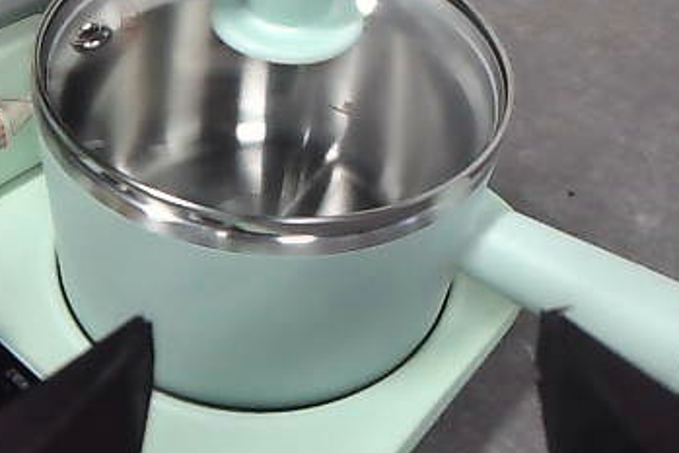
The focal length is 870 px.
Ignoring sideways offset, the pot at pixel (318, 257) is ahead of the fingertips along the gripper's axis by 11.2 centimeters.
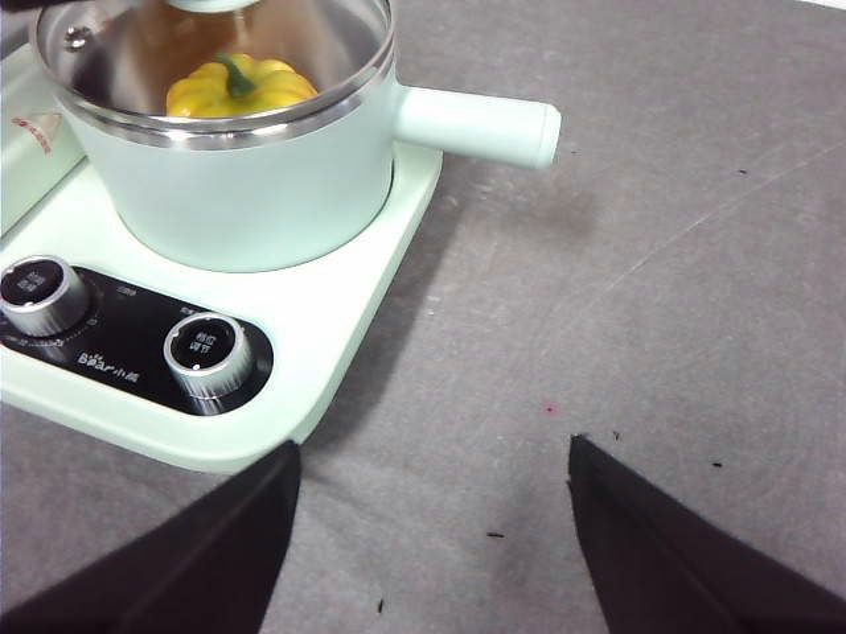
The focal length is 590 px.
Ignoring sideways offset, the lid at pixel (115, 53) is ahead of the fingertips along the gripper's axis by 21.5 centimeters.
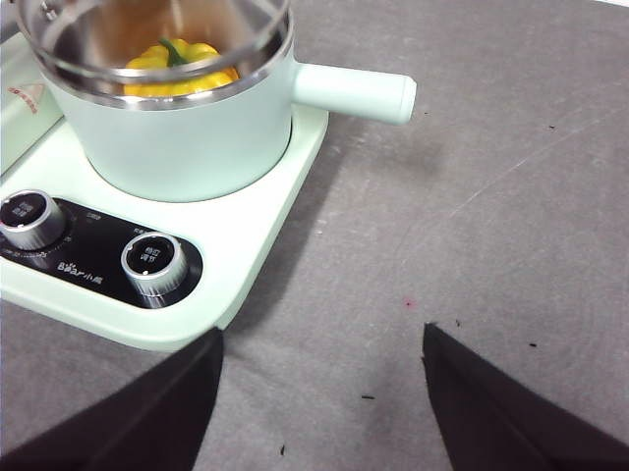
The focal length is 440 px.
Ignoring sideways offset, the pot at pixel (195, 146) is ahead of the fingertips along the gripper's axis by 16.1 centimeters.
